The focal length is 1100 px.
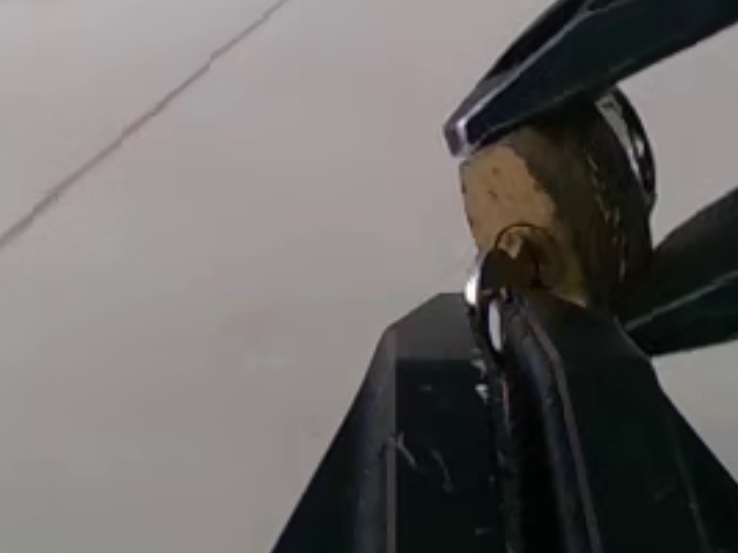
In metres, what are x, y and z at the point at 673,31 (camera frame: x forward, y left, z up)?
(0.109, -0.031, 0.025)

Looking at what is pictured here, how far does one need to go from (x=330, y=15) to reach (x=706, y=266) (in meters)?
0.365

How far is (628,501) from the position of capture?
0.215ft

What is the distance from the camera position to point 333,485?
0.071 m

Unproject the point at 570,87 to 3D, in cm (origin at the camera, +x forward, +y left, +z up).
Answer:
(11.1, -2.1, 1.9)

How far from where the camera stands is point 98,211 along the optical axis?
346 mm

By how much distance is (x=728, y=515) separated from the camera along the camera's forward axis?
67mm

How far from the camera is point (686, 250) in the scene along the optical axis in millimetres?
117

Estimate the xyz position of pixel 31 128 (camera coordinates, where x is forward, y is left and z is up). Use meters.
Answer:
(0.382, 0.118, 0.052)

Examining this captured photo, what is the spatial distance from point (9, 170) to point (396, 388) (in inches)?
12.36

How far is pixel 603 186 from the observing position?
111 millimetres

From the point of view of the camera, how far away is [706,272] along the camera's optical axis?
115mm

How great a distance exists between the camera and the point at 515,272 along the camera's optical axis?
110mm

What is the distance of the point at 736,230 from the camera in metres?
0.120
